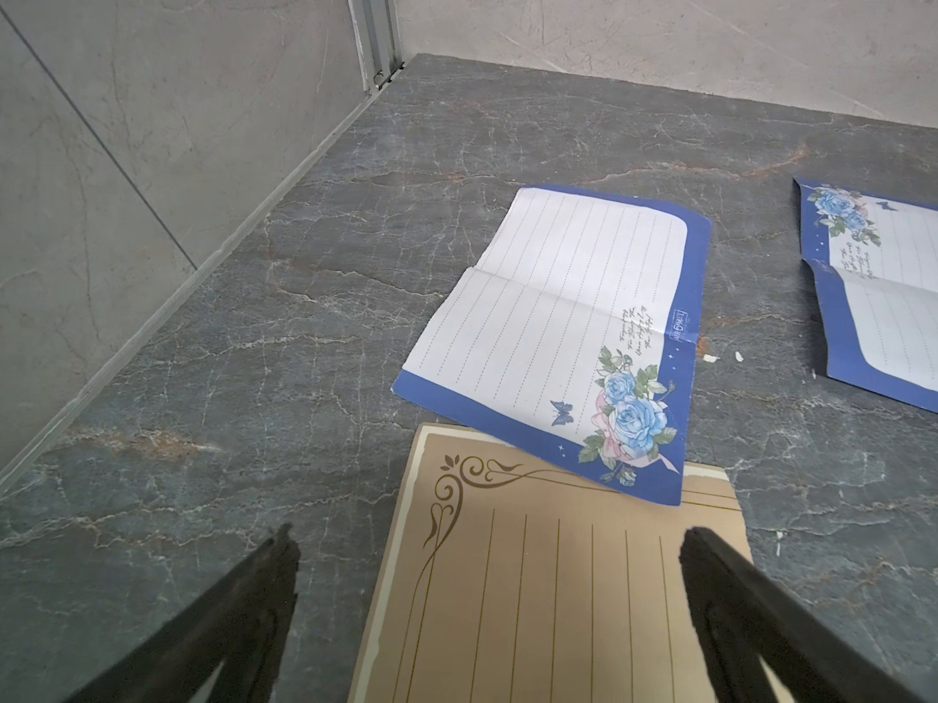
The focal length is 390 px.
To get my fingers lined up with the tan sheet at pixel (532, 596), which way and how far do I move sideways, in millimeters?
Right 14mm
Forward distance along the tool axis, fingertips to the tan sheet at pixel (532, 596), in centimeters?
1.8cm
